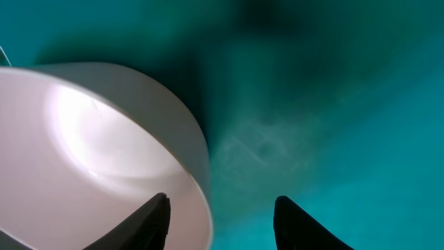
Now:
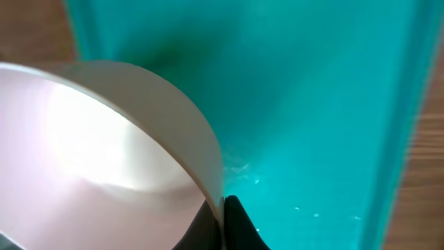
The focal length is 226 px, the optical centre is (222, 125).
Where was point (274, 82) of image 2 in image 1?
[320, 41]
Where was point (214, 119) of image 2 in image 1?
[194, 112]
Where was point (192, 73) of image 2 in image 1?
[141, 20]
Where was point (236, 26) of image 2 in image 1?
out of view
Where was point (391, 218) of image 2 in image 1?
out of view
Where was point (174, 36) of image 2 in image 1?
out of view
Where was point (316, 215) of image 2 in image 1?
out of view
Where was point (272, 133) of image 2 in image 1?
[304, 143]
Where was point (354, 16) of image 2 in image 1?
out of view
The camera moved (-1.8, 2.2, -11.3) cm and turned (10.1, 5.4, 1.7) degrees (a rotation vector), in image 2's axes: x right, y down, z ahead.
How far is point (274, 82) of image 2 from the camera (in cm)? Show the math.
Match in image 1: (320, 41)
Lens distortion: small
Corrected for the turn = (320, 41) rotated by (-10.1, -5.4, -1.7) degrees = (290, 84)
Disparity in x = 290 - 274 = 16 px
Pixels from centre = 290 - 222 = 68 px
Depth = (focal length × move right - pixels from centre × move ahead) / disparity = (226 × (-1.8) - 68 × (-11.3)) / 16 = (-406.8 - (-768.4)) / 16 = 361.6 / 16 = 22.6 cm
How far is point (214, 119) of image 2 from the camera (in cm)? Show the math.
Match in image 1: (194, 112)
Lens distortion: small
Corrected for the turn = (194, 112) rotated by (-10.1, -5.4, -1.7) degrees = (172, 153)
Disparity in x = 172 - 214 = -42 px
Pixels from centre = 172 - 222 = -50 px
Depth = (focal length × move right - pixels from centre × move ahead) / disparity = (226 × (-1.8) - (-50) × (-11.3)) / (-42) = (-406.8 - 565) / (-42) = -971.8 / (-42) = 23.1 cm
